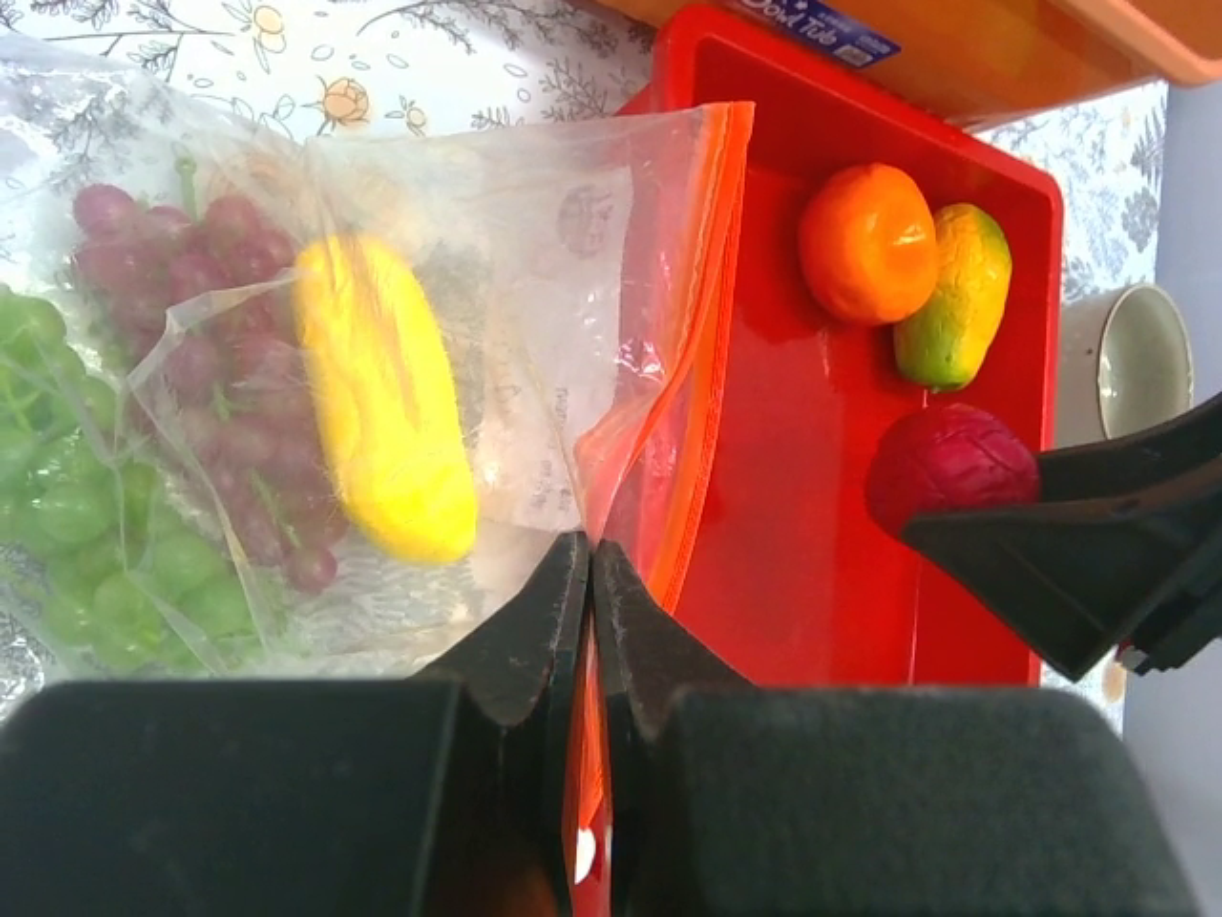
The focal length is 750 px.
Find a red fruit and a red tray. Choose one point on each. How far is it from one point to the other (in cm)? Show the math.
Red fruit: pixel (948, 457), depth ≈ 29.5 cm
Red tray: pixel (804, 597), depth ≈ 43.6 cm
Gap in the image plane ≈ 8.2 cm
Depth gap = 43.6 - 29.5 = 14.1 cm
Straight-line distance = sqrt(gap in the image plane^2 + depth gap^2) = sqrt(8.2^2 + 14.1^2) = 16.3 cm
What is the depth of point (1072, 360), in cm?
51.4
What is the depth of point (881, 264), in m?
0.387
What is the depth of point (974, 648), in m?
0.454
